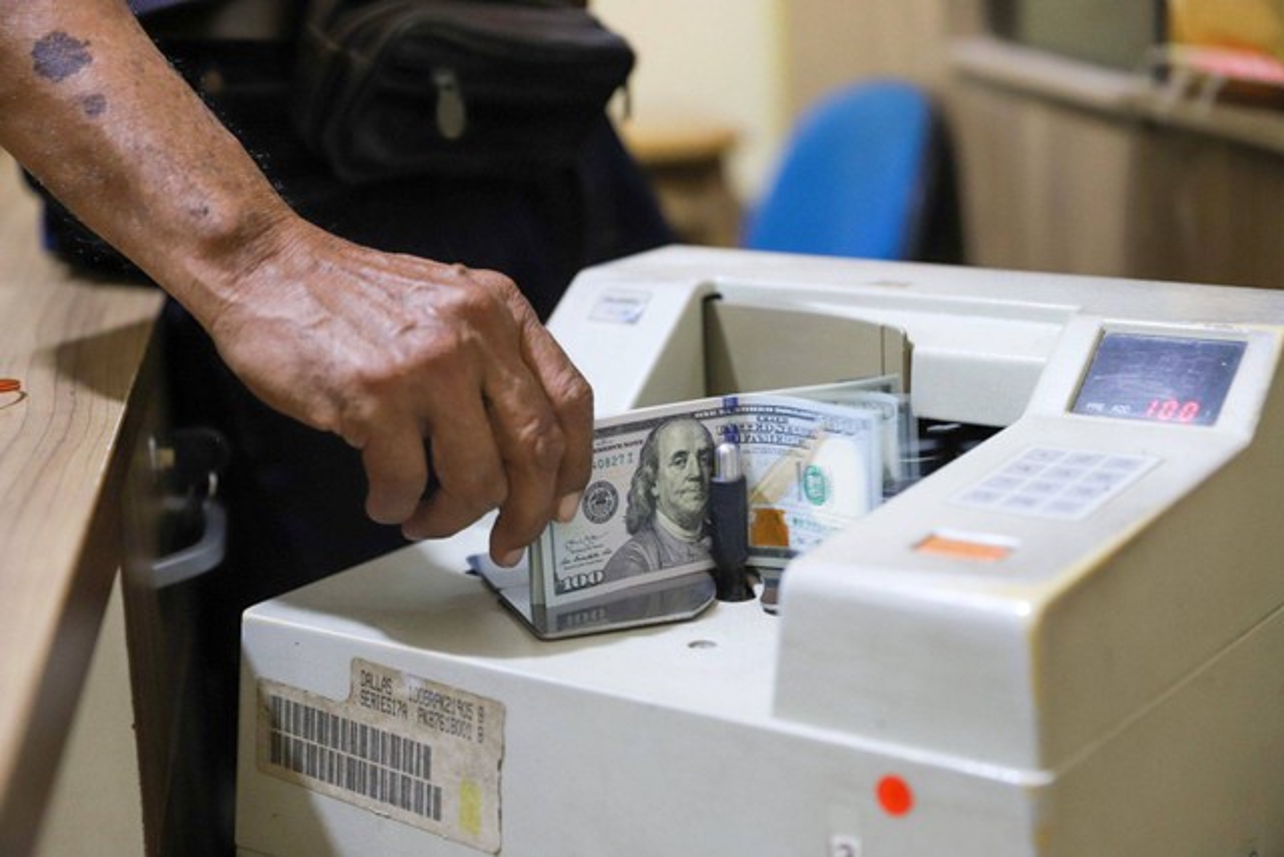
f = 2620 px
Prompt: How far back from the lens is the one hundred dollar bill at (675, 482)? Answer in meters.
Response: 0.928 meters

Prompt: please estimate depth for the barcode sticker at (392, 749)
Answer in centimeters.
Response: 89.2 centimeters

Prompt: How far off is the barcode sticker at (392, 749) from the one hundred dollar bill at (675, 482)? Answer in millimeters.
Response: 137 millimeters

